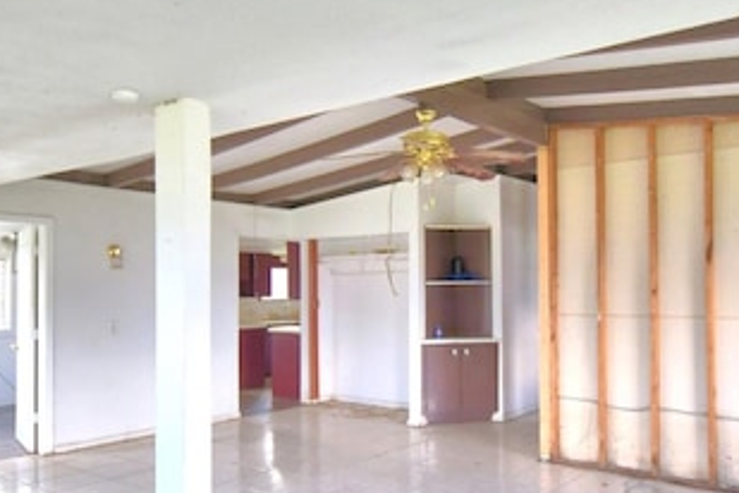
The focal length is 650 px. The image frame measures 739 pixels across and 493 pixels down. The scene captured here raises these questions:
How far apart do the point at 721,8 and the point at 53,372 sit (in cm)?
609

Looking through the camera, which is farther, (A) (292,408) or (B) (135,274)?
(A) (292,408)

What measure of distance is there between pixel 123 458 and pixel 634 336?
4531 mm

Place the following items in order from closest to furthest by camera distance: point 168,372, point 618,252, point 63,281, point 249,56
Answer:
point 249,56 < point 168,372 < point 618,252 < point 63,281

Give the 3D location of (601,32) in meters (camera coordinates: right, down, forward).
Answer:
(0.72, -0.66, 2.00)

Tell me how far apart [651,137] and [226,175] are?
13.9 ft

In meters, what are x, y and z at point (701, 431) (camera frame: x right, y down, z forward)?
(2.49, 1.39, 4.61)

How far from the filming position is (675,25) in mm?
1900

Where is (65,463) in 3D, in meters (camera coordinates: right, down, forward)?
(-2.59, 1.89, 5.81)

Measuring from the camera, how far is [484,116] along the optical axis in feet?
15.2

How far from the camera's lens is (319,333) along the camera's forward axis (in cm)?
879

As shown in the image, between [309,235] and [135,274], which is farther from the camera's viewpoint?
[309,235]

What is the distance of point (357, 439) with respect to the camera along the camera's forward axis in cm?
646

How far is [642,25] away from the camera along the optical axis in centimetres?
193

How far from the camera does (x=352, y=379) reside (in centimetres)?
865

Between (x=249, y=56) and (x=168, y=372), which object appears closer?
(x=249, y=56)

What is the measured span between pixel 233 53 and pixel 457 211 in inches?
222

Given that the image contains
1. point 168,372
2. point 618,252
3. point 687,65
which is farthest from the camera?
point 618,252

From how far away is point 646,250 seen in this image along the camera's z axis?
194 inches

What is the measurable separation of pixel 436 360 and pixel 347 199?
237 cm

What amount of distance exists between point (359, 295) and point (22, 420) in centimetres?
402

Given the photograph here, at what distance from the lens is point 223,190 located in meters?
7.82

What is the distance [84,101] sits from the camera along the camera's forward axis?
2.92 meters
